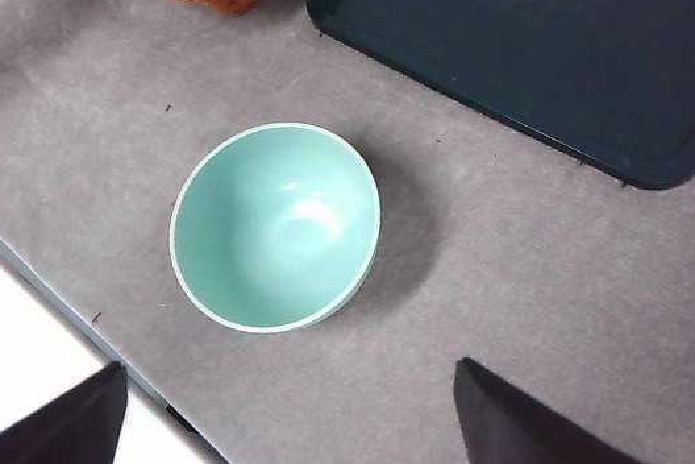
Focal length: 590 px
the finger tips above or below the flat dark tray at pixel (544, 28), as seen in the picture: below
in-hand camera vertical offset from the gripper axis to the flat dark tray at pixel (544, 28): up by 59 mm
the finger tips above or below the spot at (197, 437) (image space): above
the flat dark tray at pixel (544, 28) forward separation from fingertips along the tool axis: 278 mm
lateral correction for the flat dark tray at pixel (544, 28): right
